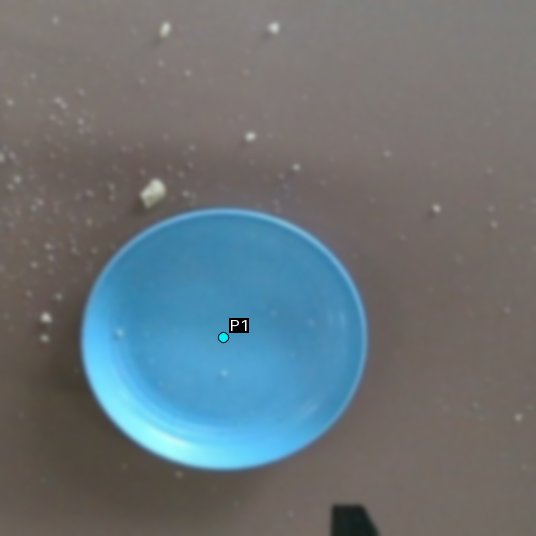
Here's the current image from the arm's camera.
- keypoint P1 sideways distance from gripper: Right by 0.039 m.
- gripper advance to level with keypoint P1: 0.303 m.
